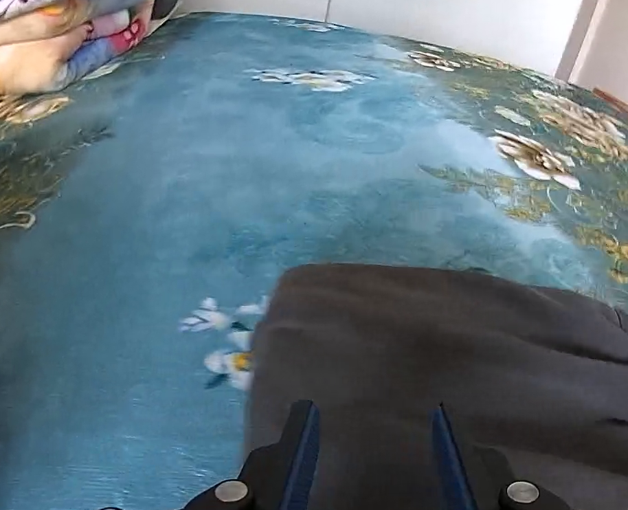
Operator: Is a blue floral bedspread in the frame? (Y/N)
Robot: Y
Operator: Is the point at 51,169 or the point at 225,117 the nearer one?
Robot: The point at 51,169
